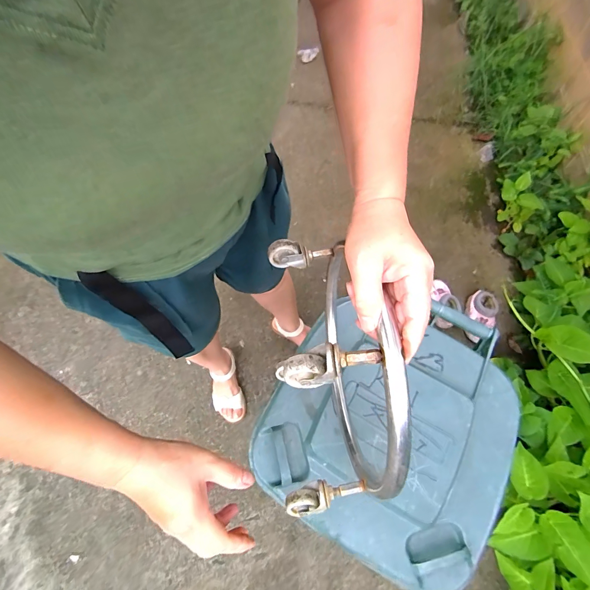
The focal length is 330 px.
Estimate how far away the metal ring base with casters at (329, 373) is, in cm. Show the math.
Edge pixels: (294, 241), (315, 514)
Physical size ≈ 32.2 cm
Size in pixels = √((315 − 294)² + (514 − 241)²) = 274 px
Distance from the camera = focal length × physical size ÷ size in pixels = 330 × 32.2 ÷ 274 = 38.8 cm
